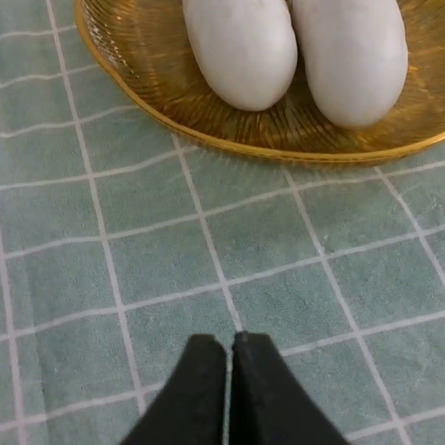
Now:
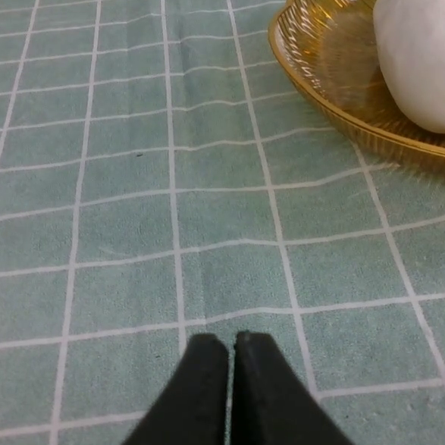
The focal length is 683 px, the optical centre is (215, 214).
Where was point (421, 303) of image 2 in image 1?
[230, 288]
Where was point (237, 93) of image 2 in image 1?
[52, 64]
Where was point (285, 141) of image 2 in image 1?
[103, 121]
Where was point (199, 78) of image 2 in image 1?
[10, 47]
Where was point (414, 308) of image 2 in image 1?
[224, 294]
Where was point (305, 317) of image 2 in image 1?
[128, 314]
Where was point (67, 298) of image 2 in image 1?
out of view
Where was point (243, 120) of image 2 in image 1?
[60, 98]
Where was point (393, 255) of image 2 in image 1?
[205, 242]
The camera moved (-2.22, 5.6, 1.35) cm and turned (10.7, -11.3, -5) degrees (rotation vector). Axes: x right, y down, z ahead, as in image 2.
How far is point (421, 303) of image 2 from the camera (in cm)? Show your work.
Match in image 1: (230, 288)
Lens distortion: small
With the camera's turn undone = (230, 288) rotated by (-10.7, 11.3, 5) degrees = (358, 432)
Shift in y = 432 - 303 = 129 px
Pixels from centre = 432 - 214 = 218 px
Depth = (focal length * move down - pixels from centre * move ahead) / shift = (683 * 5.6 - 218 * 1.35) / 129 = (3824.8 - 294.3) / 129 = 3530.5 / 129 = 27.4 cm
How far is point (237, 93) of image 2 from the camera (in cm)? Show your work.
Match in image 1: (52, 64)
Lens distortion: small
With the camera's turn undone = (52, 64) rotated by (-10.7, 11.3, 5) degrees = (200, 189)
Shift in y = 189 - 93 = 96 px
Pixels from centre = 189 - 214 = -25 px
Depth = (focal length * move down - pixels from centre * move ahead) / shift = (683 * 5.6 - (-25) * 1.35) / 96 = (3824.8 - (-33.75)) / 96 = 3858.55 / 96 = 40.2 cm
